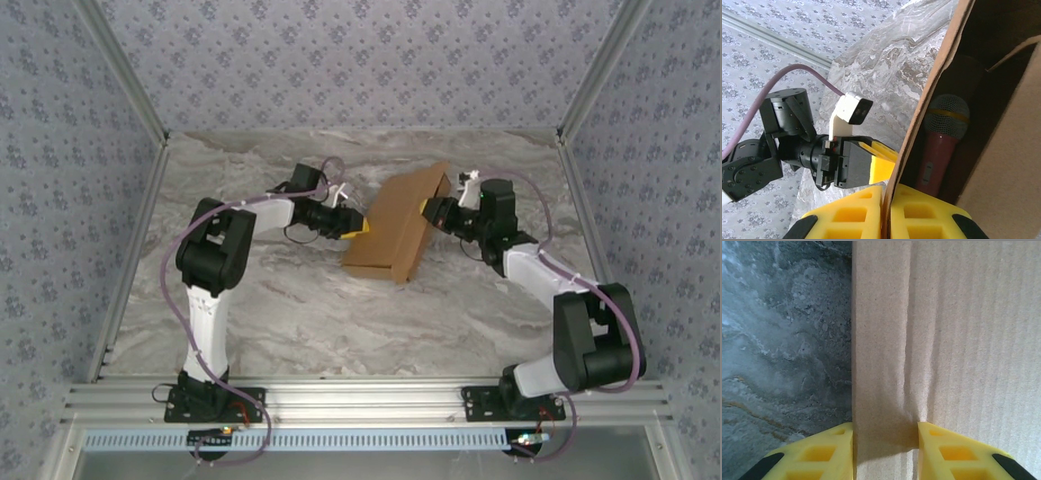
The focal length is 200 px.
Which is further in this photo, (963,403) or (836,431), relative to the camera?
(963,403)

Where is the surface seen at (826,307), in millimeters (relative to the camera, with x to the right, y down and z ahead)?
(-31, -29, 107)

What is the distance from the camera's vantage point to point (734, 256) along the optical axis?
71 millimetres

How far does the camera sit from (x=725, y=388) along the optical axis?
0.233 feet

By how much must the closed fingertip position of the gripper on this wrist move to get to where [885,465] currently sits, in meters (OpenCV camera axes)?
(0.000, 0.015, 0.000)

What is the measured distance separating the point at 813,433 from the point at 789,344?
0.160ft

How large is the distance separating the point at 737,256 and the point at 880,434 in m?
0.09

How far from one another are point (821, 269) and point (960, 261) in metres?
0.07

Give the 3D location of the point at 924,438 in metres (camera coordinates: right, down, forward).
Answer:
(0.015, 0.029, 0.073)

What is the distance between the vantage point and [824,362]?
0.11 m

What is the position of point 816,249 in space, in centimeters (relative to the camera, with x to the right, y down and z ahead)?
(-3.5, -5.7, 9.9)

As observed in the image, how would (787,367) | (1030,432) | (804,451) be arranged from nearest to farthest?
(804,451) < (787,367) < (1030,432)

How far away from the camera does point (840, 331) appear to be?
11.6cm

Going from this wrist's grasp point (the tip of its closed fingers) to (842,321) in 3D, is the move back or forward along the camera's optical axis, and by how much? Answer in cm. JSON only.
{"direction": "forward", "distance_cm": 2.4}

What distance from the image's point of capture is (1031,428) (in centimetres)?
13.0

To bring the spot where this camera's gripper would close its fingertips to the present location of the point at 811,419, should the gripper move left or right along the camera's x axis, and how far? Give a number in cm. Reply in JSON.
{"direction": "left", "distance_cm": 4.0}

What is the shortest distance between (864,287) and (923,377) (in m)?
0.05

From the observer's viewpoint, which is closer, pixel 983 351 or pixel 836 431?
pixel 836 431

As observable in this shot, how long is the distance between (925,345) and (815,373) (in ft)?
0.19

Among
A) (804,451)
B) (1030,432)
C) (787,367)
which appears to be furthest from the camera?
(1030,432)

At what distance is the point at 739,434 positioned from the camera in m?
0.08

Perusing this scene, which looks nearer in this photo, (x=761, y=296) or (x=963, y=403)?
(x=761, y=296)

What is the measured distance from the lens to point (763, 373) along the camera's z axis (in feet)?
0.27

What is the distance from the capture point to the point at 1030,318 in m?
0.11

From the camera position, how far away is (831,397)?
0.11 metres

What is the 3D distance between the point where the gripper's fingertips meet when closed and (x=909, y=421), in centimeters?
1.3

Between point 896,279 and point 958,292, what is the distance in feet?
0.11
